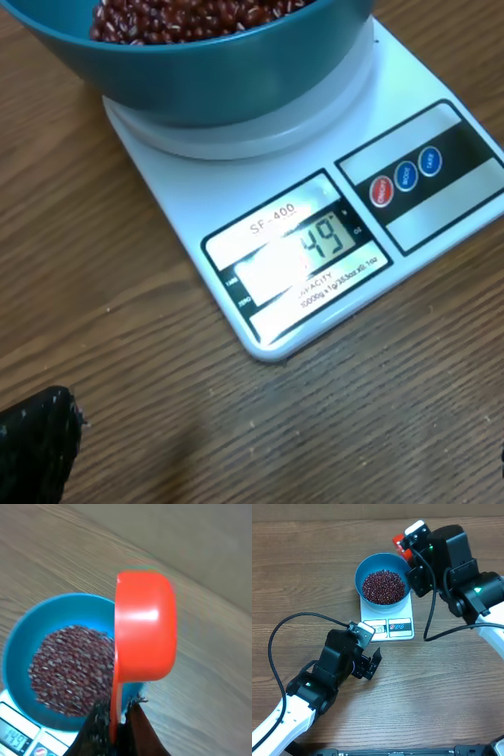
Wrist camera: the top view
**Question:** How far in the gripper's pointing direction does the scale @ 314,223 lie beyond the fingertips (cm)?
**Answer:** 12.1 centimetres or so.

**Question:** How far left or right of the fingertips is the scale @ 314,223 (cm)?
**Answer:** Best guess: 0.6 centimetres right.

